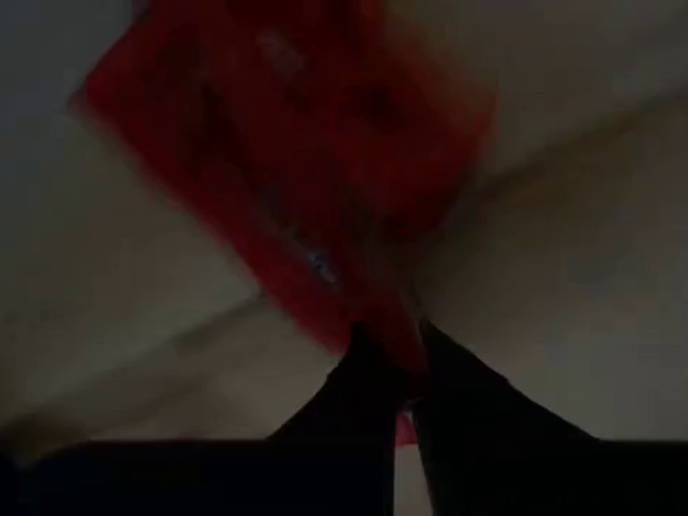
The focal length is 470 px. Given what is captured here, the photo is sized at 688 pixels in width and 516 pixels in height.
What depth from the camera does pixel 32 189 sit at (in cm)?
9.5

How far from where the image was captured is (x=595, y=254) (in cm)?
10.1

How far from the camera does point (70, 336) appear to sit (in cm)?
11.3

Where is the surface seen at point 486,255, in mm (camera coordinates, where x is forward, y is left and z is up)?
(101, -32, 0)

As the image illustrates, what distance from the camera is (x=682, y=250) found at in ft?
0.33

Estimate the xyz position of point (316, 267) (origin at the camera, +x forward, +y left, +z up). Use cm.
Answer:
(9.9, 0.6, -0.2)

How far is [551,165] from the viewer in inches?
3.59

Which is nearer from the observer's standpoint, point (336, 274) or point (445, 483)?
point (445, 483)

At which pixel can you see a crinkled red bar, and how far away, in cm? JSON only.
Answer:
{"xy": [311, 144], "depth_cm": 8.8}

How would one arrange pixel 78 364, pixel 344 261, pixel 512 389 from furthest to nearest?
pixel 78 364, pixel 344 261, pixel 512 389

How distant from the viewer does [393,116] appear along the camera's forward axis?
0.09m

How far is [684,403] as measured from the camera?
124 millimetres

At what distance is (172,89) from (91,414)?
0.09m

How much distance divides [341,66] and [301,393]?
80mm

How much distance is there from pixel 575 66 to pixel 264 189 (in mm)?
62

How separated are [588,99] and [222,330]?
0.09 meters

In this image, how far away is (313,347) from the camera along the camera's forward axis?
11.4 centimetres
